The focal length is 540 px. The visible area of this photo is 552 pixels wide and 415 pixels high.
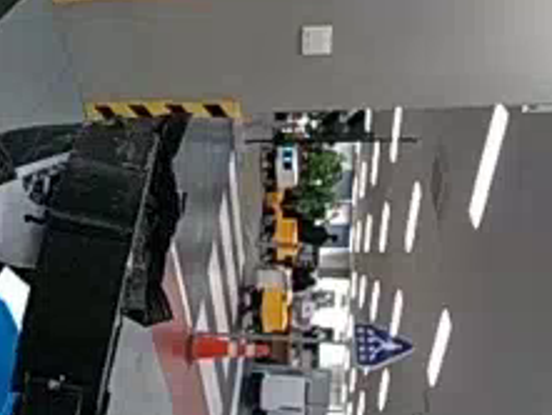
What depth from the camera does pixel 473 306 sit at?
489.6 centimetres

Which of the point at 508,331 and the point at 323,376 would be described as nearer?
the point at 508,331

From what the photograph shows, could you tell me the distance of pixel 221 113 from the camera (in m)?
2.637

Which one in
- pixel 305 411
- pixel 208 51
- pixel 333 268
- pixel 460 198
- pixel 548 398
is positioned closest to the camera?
pixel 208 51

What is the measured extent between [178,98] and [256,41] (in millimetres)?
472

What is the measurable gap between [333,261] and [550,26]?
5449 millimetres

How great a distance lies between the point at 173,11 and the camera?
7.616ft

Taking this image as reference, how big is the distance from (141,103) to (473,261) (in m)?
3.428

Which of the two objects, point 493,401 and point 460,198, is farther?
point 460,198

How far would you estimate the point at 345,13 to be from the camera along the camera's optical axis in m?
2.319

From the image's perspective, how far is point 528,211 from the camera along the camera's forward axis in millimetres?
4042

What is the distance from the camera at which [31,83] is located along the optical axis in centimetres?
213.0

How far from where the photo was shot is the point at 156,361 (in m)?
4.084

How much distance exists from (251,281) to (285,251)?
2.075ft

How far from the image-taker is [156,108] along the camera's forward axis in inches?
103.35

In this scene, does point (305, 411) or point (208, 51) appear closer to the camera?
point (208, 51)

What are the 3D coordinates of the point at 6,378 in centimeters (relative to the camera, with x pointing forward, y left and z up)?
(59.1, 31.6, -20.3)

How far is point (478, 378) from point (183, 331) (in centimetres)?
246.1

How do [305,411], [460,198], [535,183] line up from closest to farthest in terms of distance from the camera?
[535,183], [460,198], [305,411]

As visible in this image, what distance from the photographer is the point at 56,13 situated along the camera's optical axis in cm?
233.0

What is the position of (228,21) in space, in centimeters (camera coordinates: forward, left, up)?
(234.6, 21.0, 80.9)

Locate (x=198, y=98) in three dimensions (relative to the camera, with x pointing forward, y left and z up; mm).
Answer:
(2585, 377, 525)

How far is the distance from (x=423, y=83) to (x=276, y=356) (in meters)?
5.222
